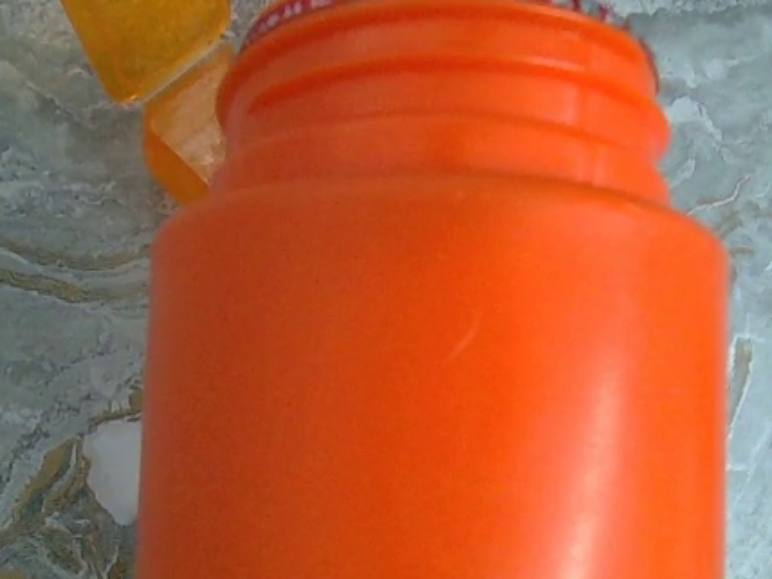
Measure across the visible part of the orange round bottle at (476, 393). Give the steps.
Real size ≈ 5.2 cm
Edge pixels: (146, 387), (725, 398)
Size in pixels = √((725 − 146)² + (398 − 387)²) = 579 px
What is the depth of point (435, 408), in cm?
5.2
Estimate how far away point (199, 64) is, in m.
0.131
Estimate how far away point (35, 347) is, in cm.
13.5
